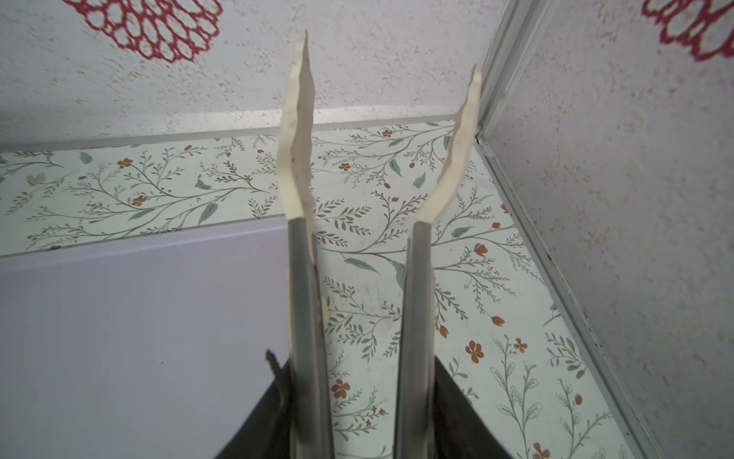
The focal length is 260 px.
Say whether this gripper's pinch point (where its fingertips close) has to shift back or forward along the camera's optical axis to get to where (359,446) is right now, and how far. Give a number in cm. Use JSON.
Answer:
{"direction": "forward", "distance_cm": 10.9}

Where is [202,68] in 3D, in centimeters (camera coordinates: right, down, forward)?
(-22.5, -20.3, 35.7)

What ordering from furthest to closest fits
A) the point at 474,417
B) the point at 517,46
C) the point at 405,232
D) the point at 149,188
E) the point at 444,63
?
the point at 444,63, the point at 517,46, the point at 149,188, the point at 405,232, the point at 474,417

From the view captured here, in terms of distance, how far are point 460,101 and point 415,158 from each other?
16.7 centimetres

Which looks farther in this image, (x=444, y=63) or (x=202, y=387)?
(x=444, y=63)

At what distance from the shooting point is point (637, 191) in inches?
9.77

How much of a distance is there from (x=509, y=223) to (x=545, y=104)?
0.537 feet

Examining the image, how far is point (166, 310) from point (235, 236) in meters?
0.09

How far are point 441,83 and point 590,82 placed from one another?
7.91 inches

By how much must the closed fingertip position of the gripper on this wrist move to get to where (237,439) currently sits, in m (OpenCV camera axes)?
(-0.028, -0.004, -0.035)

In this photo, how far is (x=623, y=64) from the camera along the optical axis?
24.9 cm

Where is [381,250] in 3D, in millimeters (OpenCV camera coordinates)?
(20, 29, 294)

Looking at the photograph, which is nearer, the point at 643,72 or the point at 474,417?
the point at 474,417

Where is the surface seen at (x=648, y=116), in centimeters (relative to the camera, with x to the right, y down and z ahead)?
(26.1, -9.2, 23.5)

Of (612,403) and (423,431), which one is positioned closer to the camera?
(423,431)

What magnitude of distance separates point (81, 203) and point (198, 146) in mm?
147

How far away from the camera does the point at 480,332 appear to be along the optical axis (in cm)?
25.1

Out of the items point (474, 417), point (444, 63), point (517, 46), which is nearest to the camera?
point (474, 417)

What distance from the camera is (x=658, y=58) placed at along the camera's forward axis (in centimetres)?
22.3

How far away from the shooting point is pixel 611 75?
261 mm

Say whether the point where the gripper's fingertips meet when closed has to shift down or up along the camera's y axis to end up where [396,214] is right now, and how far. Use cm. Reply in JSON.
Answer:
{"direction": "up", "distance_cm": 6.1}

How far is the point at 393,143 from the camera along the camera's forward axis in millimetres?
389

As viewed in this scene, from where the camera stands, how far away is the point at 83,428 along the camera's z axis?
201 mm

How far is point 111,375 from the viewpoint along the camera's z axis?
0.22 m

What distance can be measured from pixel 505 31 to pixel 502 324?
364 millimetres

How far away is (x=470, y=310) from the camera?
10.28 inches

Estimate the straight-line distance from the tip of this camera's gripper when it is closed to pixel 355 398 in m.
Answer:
0.15
